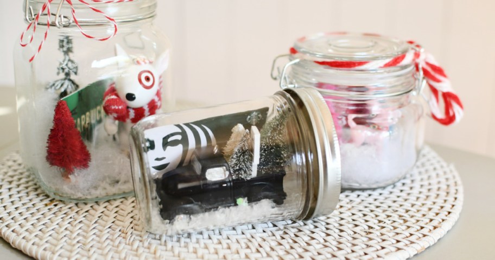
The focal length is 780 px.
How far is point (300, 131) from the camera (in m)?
0.54
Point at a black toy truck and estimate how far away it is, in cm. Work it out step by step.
Pixel: (212, 187)
Edge pixels: (157, 189), (283, 183)
Apparent size = √((283 − 157)² + (189 − 183)²) = 126 px
Physical size ≈ 8.5 cm
Distance from the camera = focal length × physical size ÷ apparent size = 780 × 8.5 ÷ 126 = 52.6 cm
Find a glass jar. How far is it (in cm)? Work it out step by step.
Pixel: (236, 163)
Edge pixels: (133, 181), (337, 148)
Apparent size = √((337 − 133)² + (181 − 148)²) = 207 px
Physical size ≈ 14.1 cm
Distance from the camera = focal length × physical size ÷ apparent size = 780 × 14.1 ÷ 207 = 53.1 cm
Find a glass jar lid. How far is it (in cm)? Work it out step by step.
Pixel: (319, 153)
Edge pixels: (311, 88), (326, 214)
Apparent size = √((326 − 311)² + (214 − 88)²) = 127 px
Physical size ≈ 8.7 cm
Distance from the camera = focal length × physical size ÷ apparent size = 780 × 8.7 ÷ 127 = 53.4 cm
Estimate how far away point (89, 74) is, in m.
0.58
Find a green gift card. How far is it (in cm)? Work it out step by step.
Pixel: (88, 107)
Edge pixels: (81, 135), (94, 82)
Apparent size = √((94 − 81)² + (135 − 82)²) = 55 px
Physical size ≈ 4.0 cm
Distance from the camera = focal length × physical size ÷ apparent size = 780 × 4.0 ÷ 55 = 56.7 cm
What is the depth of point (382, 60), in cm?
59.8
